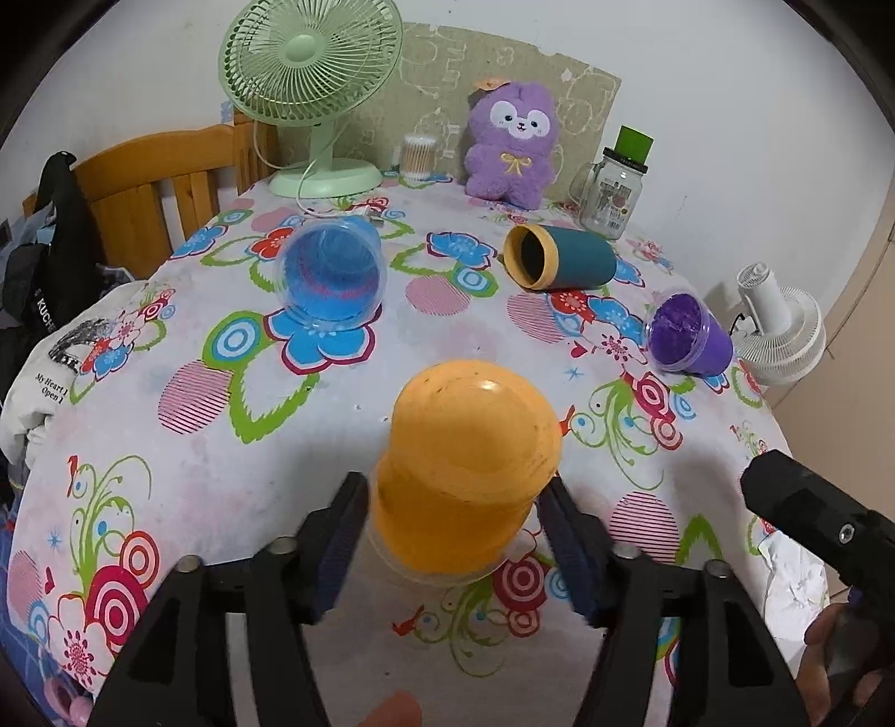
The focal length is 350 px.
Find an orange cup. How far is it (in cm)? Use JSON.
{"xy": [466, 470], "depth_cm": 9.1}
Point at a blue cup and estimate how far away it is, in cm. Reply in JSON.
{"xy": [333, 270], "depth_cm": 25.5}
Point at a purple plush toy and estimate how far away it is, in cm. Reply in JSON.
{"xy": [514, 145], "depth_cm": 39.4}
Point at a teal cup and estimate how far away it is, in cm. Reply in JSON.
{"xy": [559, 256], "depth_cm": 26.9}
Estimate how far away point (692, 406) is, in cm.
24.8
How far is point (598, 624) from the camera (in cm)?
6.1
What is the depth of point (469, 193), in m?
0.456
